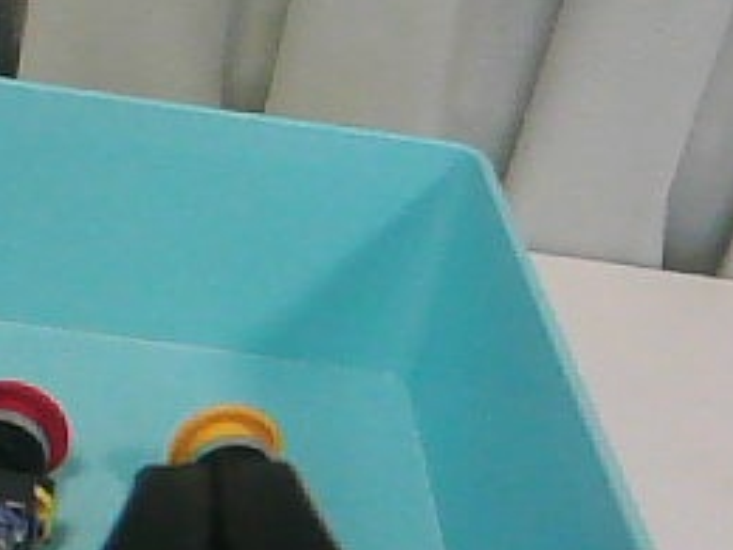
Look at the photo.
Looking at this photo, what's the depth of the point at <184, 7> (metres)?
0.621 m
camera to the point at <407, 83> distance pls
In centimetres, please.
64.0 cm
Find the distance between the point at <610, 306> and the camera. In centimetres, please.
66.5 cm
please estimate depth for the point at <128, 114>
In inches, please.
19.6 in
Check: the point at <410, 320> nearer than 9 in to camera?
No
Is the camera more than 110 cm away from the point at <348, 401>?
No
